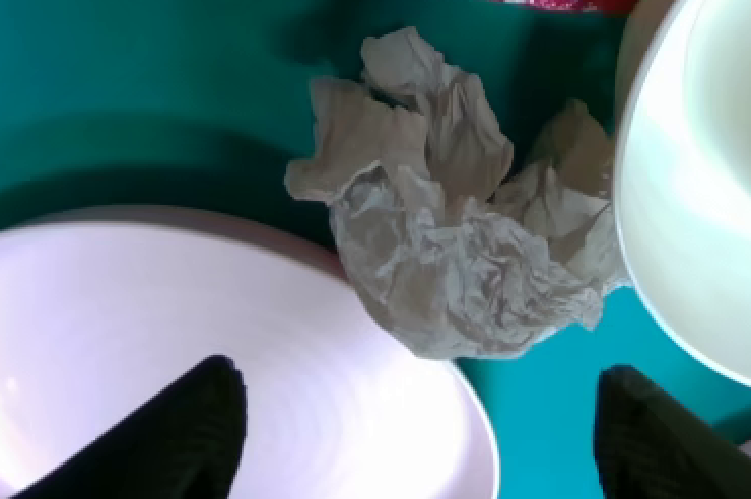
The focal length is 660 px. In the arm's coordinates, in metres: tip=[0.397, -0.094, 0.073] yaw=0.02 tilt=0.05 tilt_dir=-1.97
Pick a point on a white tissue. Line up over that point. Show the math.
White tissue: pixel (482, 256)
Spot straight below the gripper: (422, 244)
Offset right in the image ≈ 0.011 m
Offset up in the image ≈ -0.002 m
Image right, in the arm's axes = (cos(yaw), sin(yaw)) = (cos(0.02), sin(0.02)) = (1.000, 0.020)
Image up, in the arm's axes = (-sin(yaw), cos(yaw)) = (-0.020, 1.000)
Move = offset right · image right + offset up · image up = 0.011 · (1.000, 0.020) + (-0.002) · (-0.020, 1.000) = (0.011, -0.002) m
Goal = tip + move = (0.397, -0.094) + (0.011, -0.002) = (0.408, -0.096) m
Length of the move = √(0.011² + (-0.002)²) = 0.011 m
Already lined up (within 0.02 m)? 0.011 < 0.02, so yes
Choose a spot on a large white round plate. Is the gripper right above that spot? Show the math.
Large white round plate: pixel (35, 331)
Spot straight below the gripper: (422, 244)
Offset right in the image ≈ -0.114 m
Offset up in the image ≈ -0.063 m
Image right, in the arm's axes = (cos(yaw), sin(yaw)) = (cos(0.02), sin(0.02)) = (1.000, 0.020)
Image up, in the arm's axes = (-sin(yaw), cos(yaw)) = (-0.020, 1.000)
Move = offset right · image right + offset up · image up = -0.114 · (1.000, 0.020) + (-0.063) · (-0.020, 1.000) = (-0.113, -0.065) m
Goal = tip + move = (0.397, -0.094) + (-0.113, -0.065) = (0.284, -0.159) m
Length of the move = √((-0.113)² + (-0.065)²) = 0.130 m
Lined up (within 0.02 m)? 0.130 ≥ 0.02, so no
